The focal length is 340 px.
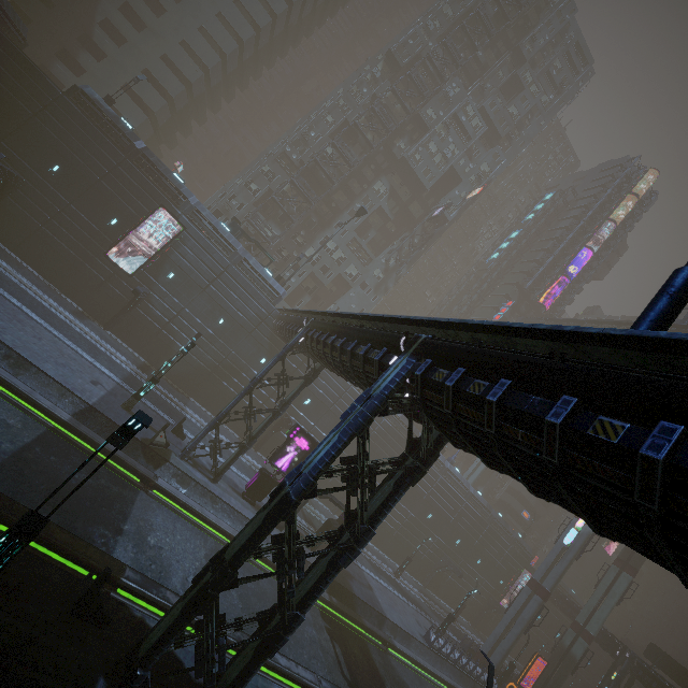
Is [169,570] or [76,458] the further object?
[76,458]

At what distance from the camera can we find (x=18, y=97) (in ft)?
87.9

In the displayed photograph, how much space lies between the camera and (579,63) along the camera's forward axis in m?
62.9

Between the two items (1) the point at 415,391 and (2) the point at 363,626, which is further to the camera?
(2) the point at 363,626

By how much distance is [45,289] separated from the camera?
26.8 meters

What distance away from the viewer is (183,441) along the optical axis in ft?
77.1

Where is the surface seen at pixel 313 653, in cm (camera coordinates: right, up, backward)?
(-156, -1576, -1755)

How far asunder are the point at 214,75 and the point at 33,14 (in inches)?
722

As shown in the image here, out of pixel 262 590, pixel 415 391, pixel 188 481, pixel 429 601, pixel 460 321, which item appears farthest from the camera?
pixel 429 601

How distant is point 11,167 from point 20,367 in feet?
69.1

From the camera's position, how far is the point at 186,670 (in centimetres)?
887

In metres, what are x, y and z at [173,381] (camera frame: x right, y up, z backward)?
(-16.28, -3.54, -32.88)

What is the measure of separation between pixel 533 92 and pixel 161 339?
7014 centimetres

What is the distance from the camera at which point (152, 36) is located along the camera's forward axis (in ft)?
135

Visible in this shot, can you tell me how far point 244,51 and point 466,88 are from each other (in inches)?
1358

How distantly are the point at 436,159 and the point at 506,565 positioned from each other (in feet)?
201

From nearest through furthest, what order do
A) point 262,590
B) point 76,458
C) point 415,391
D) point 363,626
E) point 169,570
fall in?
1. point 415,391
2. point 169,570
3. point 76,458
4. point 262,590
5. point 363,626

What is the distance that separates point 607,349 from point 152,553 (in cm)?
1766

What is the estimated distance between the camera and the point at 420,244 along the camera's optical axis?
5597 cm

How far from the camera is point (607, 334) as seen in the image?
5.25 metres

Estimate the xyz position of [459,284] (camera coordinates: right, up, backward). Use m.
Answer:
(25.47, 13.15, -75.81)

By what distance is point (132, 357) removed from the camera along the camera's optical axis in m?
29.7

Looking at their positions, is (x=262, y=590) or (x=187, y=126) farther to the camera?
(x=187, y=126)
